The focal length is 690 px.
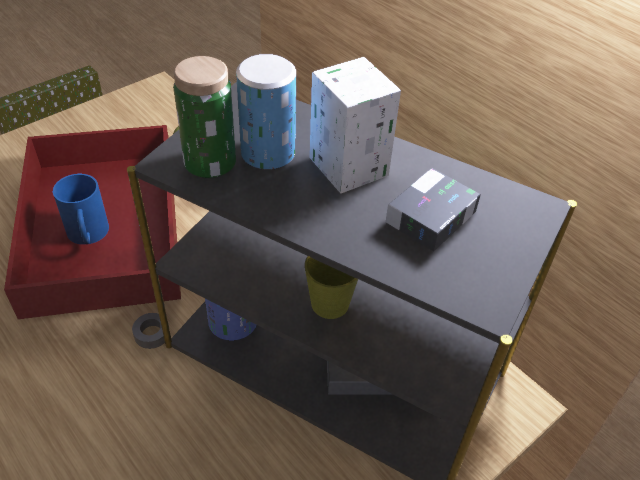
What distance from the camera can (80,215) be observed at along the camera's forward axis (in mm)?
1152

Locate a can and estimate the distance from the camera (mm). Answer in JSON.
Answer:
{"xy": [266, 111], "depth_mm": 762}

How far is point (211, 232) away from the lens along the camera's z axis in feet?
3.280

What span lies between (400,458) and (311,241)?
387 mm

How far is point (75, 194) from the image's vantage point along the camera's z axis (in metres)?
1.228

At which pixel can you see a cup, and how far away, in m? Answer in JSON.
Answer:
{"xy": [326, 295], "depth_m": 0.854}

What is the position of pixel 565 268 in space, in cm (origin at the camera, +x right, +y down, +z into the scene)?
(46.5, 5.4, 130.9)

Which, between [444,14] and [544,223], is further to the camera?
[444,14]

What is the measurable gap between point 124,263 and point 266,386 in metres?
0.356

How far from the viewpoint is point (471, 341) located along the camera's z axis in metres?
0.884

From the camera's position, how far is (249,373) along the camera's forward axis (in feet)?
3.429

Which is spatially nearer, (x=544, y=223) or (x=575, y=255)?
(x=544, y=223)

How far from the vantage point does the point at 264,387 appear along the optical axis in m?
1.029

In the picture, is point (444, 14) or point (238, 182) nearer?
point (238, 182)

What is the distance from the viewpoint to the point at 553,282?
1.351 meters

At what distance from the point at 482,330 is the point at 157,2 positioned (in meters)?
3.487

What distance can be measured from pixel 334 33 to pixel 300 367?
2.642ft

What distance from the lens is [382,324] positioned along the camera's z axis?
0.897 meters

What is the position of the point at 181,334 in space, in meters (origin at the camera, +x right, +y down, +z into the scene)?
(-0.219, 0.149, 1.090)
